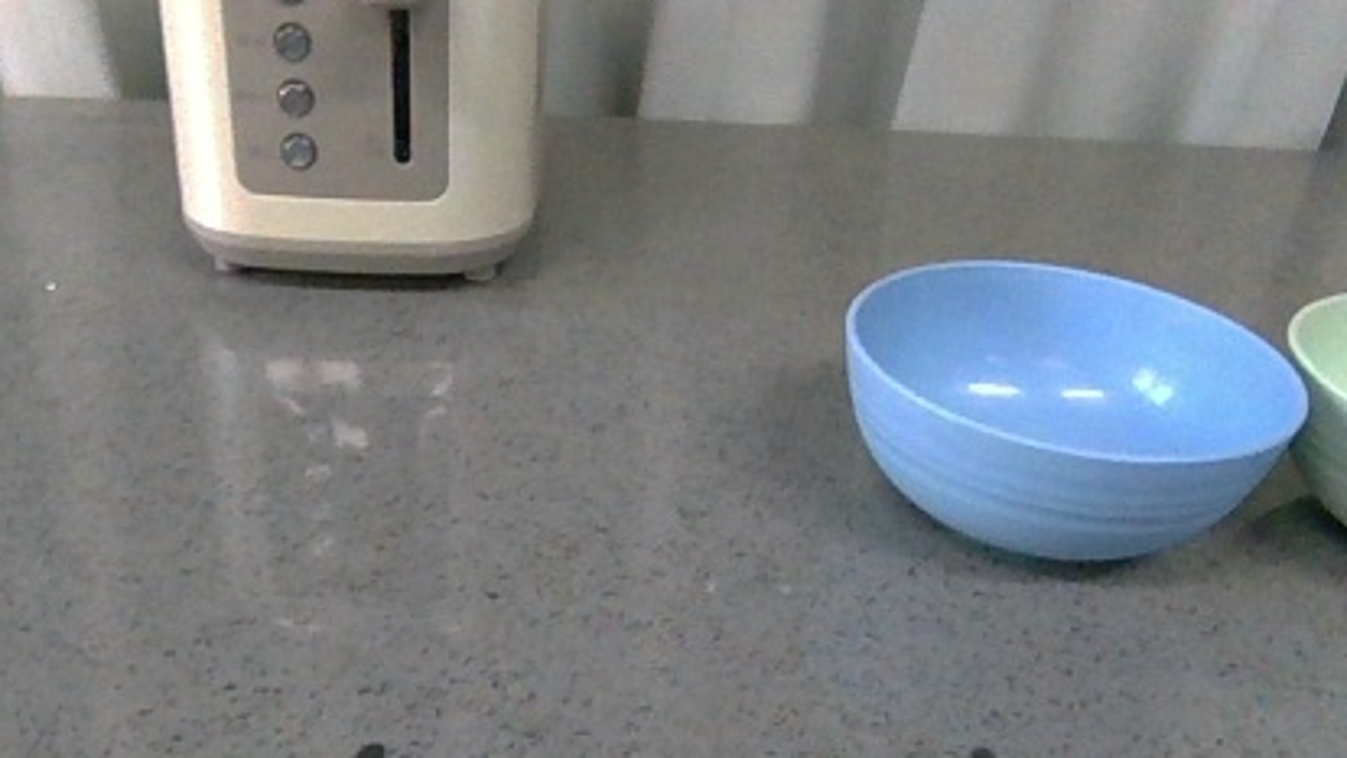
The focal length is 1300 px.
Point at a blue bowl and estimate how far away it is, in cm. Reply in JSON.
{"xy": [1065, 411], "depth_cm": 44.2}
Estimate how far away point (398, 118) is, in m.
0.504
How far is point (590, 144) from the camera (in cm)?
74.3
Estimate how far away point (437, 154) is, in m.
0.509
